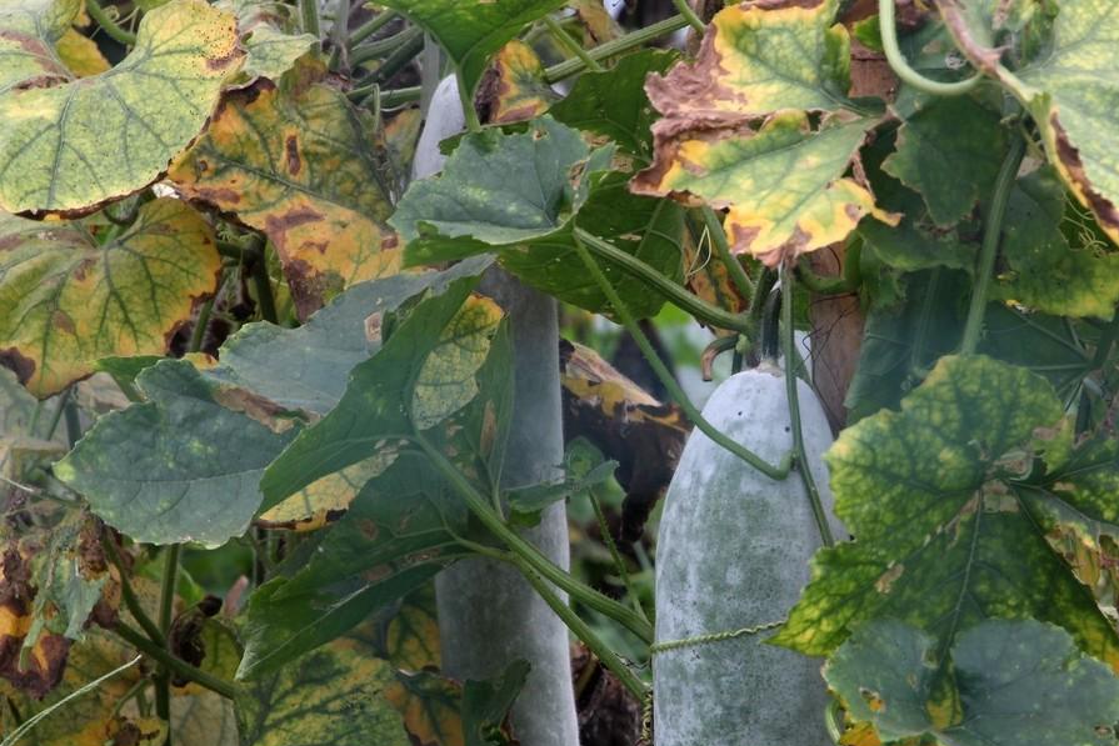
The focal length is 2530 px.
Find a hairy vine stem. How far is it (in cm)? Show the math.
Pixel: (795, 410)
Edge pixels: (783, 263), (825, 545)
Size in the image = sqrt((825 - 783)^2 + (545 - 263)^2) = 285 px
Physical size: about 24.6 cm
Distance = focal length * physical size / size in the image = 2530 * 24.6 / 285 = 218.4 cm
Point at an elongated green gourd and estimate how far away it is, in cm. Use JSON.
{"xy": [743, 680], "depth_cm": 215.3}
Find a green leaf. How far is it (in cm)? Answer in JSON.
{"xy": [1019, 510], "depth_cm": 208.1}
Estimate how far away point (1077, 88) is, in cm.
192.9
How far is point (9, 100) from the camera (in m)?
2.43
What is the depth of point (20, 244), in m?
2.69
